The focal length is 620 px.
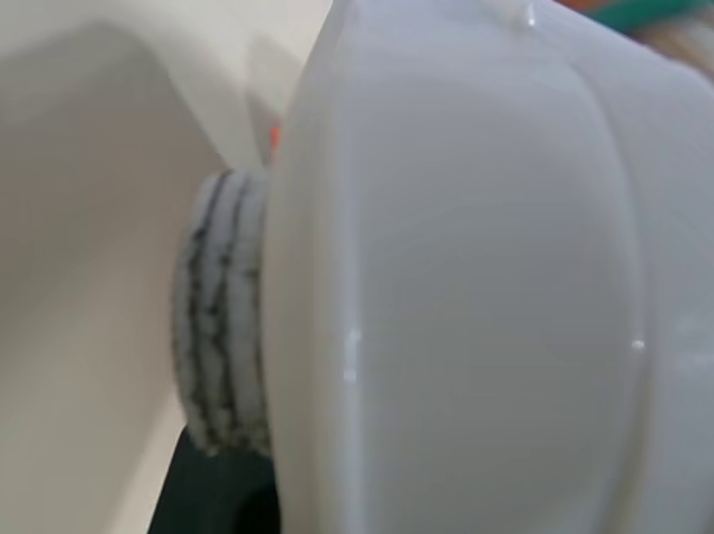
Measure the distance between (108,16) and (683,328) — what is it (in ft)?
0.64

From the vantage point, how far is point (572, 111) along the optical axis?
0.250 feet

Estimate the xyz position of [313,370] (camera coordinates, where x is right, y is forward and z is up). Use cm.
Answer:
(-0.4, 6.4, -1.1)

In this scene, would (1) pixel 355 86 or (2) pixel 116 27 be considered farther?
(2) pixel 116 27

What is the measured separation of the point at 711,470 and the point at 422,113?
0.05m

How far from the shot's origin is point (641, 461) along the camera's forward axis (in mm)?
66

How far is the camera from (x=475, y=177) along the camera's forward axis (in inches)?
2.74

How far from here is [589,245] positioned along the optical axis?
6.8cm

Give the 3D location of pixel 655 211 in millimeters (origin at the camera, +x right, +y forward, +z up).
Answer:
(35, 71, 6)

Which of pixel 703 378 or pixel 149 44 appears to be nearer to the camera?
pixel 703 378

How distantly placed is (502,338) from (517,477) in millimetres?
15

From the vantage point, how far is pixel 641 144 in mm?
75

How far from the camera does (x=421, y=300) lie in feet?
0.21

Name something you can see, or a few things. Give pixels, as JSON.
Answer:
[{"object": "box", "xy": [41, 222]}]

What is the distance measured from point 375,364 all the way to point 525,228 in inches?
0.88

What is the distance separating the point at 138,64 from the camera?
0.20m

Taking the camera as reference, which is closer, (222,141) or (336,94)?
(336,94)

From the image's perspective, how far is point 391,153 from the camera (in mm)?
70
